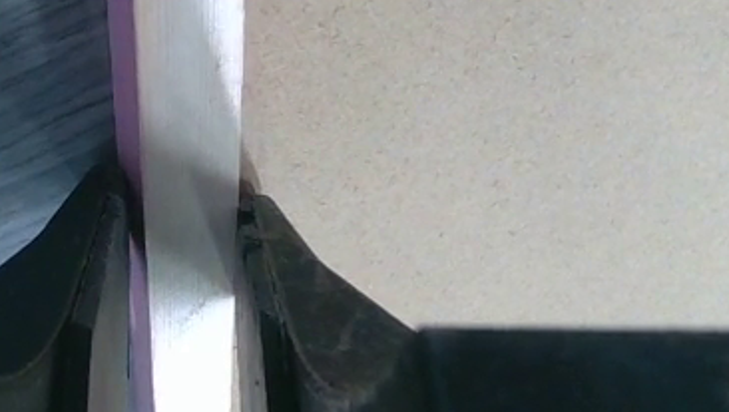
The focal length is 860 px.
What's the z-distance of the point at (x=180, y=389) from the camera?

The camera is 17.5 cm from the point at (x=180, y=389).

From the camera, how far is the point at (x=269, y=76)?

The depth is 14.6 cm.

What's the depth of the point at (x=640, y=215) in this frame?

Looks like 22.4 cm.

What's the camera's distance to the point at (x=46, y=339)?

Its depth is about 7.8 cm.

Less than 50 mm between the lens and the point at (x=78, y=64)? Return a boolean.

False

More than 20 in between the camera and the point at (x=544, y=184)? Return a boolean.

False

